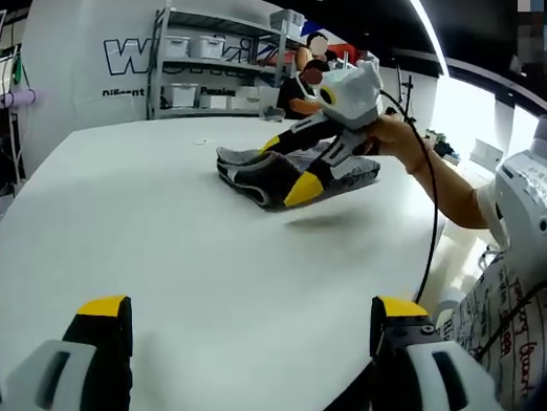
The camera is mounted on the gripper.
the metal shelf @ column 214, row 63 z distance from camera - 73 in
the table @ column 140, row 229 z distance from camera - 8 in
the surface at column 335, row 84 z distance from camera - 9 in
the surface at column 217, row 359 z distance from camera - 4 in
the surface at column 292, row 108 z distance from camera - 60 in
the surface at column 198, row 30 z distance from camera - 79 in
